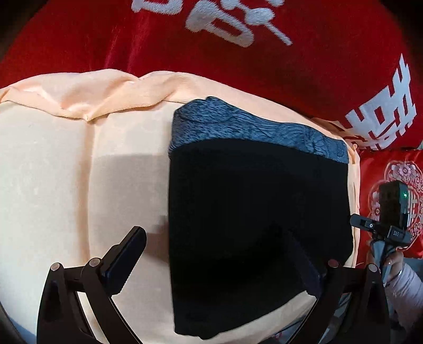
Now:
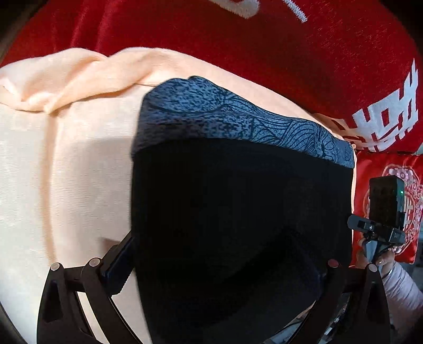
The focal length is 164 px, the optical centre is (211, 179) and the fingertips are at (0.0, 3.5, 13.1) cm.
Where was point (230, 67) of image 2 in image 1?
[235, 84]
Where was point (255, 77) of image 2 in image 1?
[256, 91]
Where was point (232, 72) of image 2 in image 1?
[237, 89]
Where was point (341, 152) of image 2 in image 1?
[333, 149]
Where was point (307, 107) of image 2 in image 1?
[305, 113]
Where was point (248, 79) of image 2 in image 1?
[251, 93]
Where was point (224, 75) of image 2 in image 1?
[231, 91]
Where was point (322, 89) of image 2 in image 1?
[314, 97]
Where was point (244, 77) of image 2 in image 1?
[247, 92]
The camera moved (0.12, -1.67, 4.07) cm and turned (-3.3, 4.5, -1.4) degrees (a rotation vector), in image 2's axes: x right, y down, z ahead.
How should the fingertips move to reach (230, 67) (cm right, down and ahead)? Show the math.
In image 1: (235, 84)
Lens distortion: too large to triangulate
Depth by eye ≈ 13.7 cm
Right of the camera ≈ 2.0 cm
Down from the camera ≈ -11.4 cm
Offset = (right, down, depth) − fingertips = (2.0, -11.4, 13.7) − (0.0, 3.5, 13.1) = (2.0, -14.9, 0.6) cm
Would the fingertips close on that exact spot? no
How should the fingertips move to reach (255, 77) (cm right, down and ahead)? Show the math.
In image 1: (256, 91)
Lens distortion: too large to triangulate
Depth by eye ≈ 15.0 cm
Right of the camera ≈ 4.8 cm
Down from the camera ≈ -11.1 cm
Offset = (right, down, depth) − fingertips = (4.8, -11.1, 15.0) − (0.0, 3.5, 13.1) = (4.8, -14.6, 1.9) cm
Would the fingertips close on that exact spot? no
